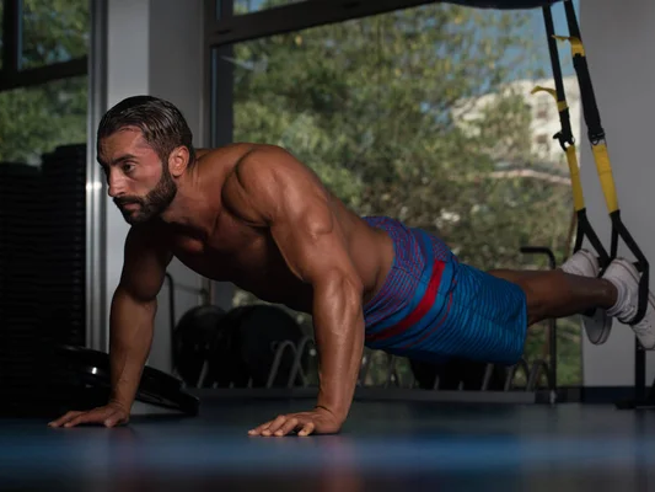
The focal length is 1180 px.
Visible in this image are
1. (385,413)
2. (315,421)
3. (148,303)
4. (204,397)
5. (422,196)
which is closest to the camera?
(315,421)

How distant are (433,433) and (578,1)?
307 centimetres

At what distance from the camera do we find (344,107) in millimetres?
6075

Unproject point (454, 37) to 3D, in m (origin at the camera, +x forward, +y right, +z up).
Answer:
(5.75, 0.62, 1.01)

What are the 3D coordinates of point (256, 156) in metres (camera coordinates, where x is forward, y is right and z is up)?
(2.37, -0.14, 0.18)

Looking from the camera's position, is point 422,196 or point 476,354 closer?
point 476,354

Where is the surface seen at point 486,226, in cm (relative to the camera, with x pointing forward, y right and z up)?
(561, 75, 9)

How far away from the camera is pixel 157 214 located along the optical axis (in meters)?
2.47

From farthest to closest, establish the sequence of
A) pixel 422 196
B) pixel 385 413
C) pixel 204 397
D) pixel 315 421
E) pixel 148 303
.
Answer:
pixel 422 196
pixel 204 397
pixel 385 413
pixel 148 303
pixel 315 421

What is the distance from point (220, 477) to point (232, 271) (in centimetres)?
110

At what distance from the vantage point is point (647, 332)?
369 centimetres

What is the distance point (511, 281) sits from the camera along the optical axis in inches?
129

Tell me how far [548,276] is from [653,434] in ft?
2.84

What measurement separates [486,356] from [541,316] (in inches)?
11.4

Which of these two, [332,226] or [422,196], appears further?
[422,196]

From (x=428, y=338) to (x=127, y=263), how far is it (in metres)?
0.76

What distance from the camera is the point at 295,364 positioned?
16.1 feet

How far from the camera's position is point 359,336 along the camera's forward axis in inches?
90.2

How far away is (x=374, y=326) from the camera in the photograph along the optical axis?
2.81 metres

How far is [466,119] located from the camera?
18.7ft

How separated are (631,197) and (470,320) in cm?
210

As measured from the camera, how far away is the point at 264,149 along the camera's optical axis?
7.86 ft

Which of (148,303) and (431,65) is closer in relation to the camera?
(148,303)
